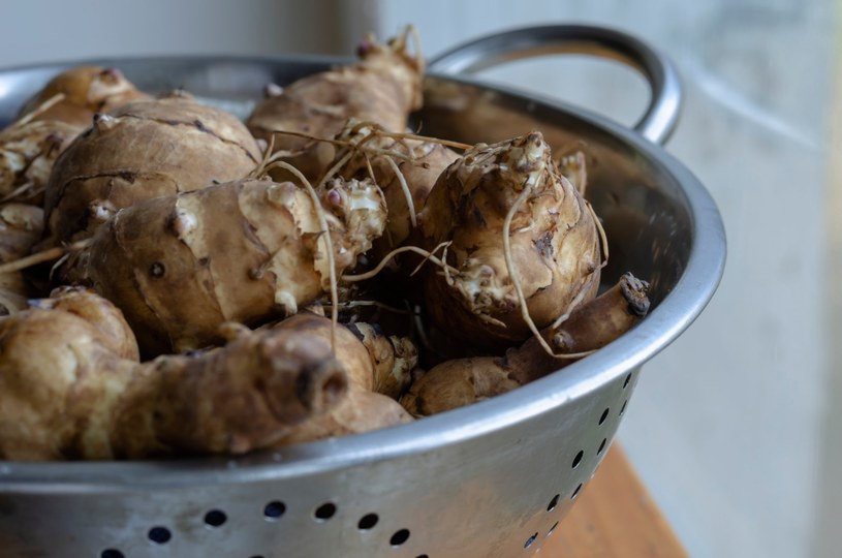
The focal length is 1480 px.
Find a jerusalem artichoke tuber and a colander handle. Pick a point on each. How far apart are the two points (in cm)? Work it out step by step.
Jerusalem artichoke tuber: pixel (531, 352), depth ≈ 38.3 cm
Colander handle: pixel (579, 43), depth ≈ 56.5 cm
Difference across the image ≈ 11.3 cm
Depth difference = 56.5 - 38.3 = 18.2 cm
Total distance = √(difference across the image² + depth difference²) = √(11.3² + 18.2²) = 21.4 cm
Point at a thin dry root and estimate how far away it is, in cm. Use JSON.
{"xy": [326, 244], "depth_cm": 36.6}
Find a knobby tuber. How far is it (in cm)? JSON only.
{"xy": [225, 255], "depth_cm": 37.2}
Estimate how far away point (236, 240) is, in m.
0.370
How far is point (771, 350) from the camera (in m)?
0.677
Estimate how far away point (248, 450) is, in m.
0.308
